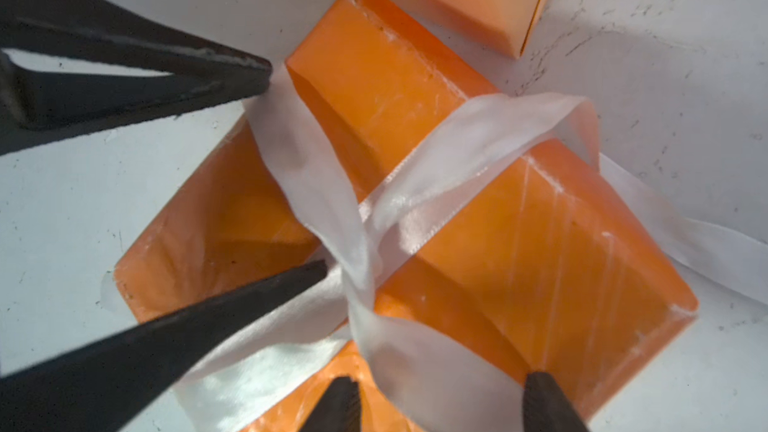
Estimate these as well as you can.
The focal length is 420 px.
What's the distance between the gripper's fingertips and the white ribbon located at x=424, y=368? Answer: 0.8 centimetres.
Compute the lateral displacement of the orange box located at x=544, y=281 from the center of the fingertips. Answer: Right: 2.6 centimetres.
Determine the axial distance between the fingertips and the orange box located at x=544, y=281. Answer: 1.8 centimetres.
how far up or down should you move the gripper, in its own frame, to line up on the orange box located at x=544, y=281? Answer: Up: 1.6 centimetres.
